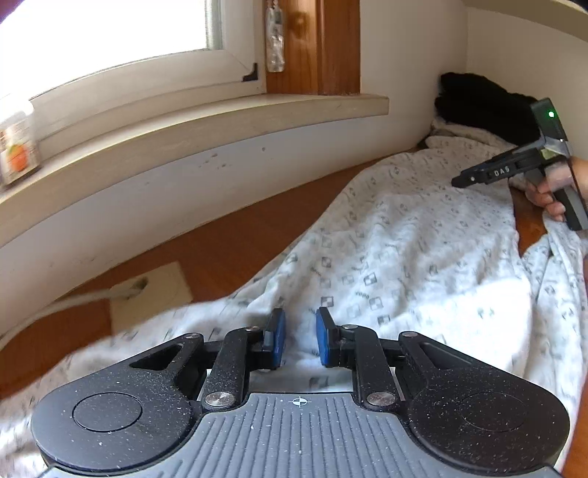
Operator: between the spot at (105,415) and the spot at (101,330) which is further from camera
Robot: the spot at (101,330)
Operator: What distance separates the spot at (222,226) from the camera (millimeters)? A rough figure will do.
Robot: about 269 millimeters
Operator: What's the z-distance of the spot at (348,31) from the camera (millimeters)? A rough figure will do.
Robot: about 262 millimeters
Operator: Give an estimate of the distance between the spot at (437,289) and the spot at (430,217). Use millimeters. A rough figure will do.
Robot: about 101 millimeters
Operator: Roughly how far is the spot at (236,387) from the spot at (101,330) in the actual scene (millimeters)? A rough figure will do.
Robot: about 164 millimeters
